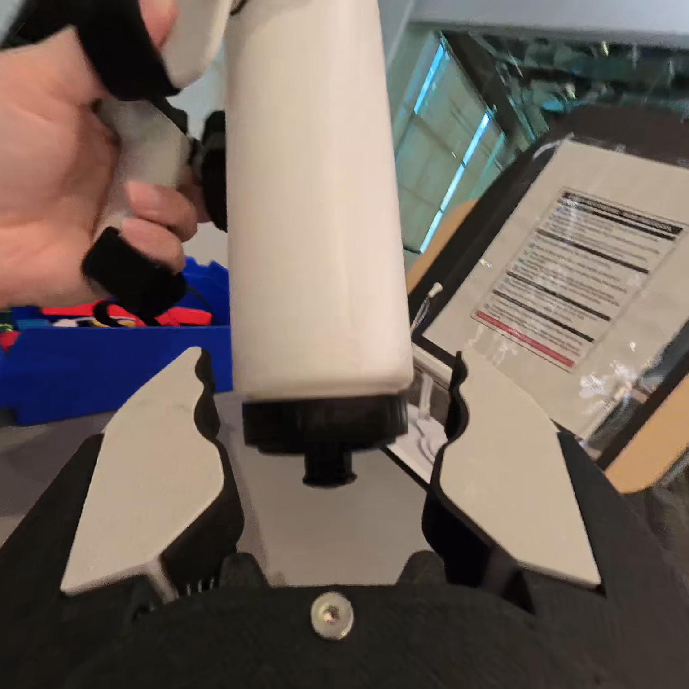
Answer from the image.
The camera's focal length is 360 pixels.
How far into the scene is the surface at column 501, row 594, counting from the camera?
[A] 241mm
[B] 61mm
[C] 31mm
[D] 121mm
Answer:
B
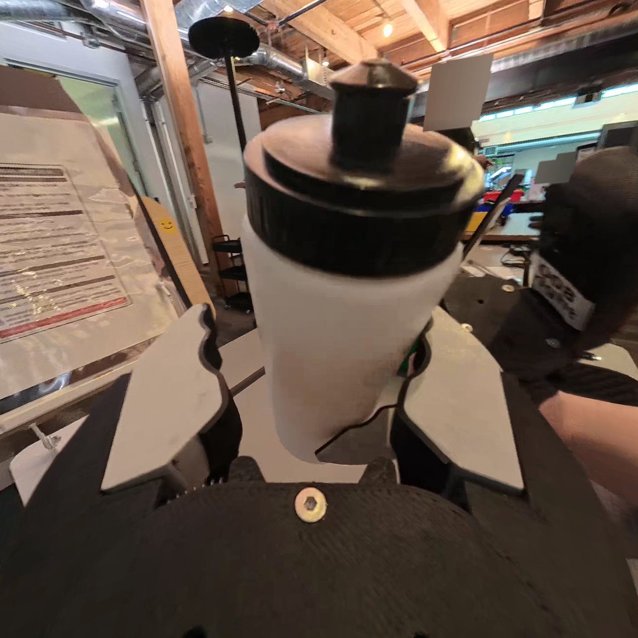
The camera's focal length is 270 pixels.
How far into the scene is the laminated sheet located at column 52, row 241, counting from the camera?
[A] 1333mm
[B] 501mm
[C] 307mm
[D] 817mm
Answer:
C
